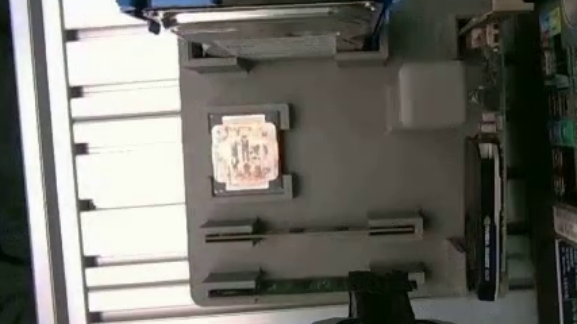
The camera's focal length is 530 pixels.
Not the length, the width: how wide is the processor chip? Answer in a sentence.
Answer: The breadth of the processor chip is about 4.3 centimetres.
How far back from the lens is the processor chip? Answer in a sentence.
Answer: The camera sees the processor chip at a depth of 34.6 centimetres.
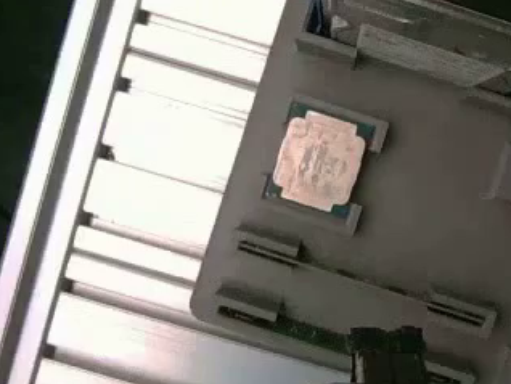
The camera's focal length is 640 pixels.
How far back from the lens is the grey parts tray? Answer in a sentence.
Answer: The camera sees the grey parts tray at a depth of 34.9 centimetres.
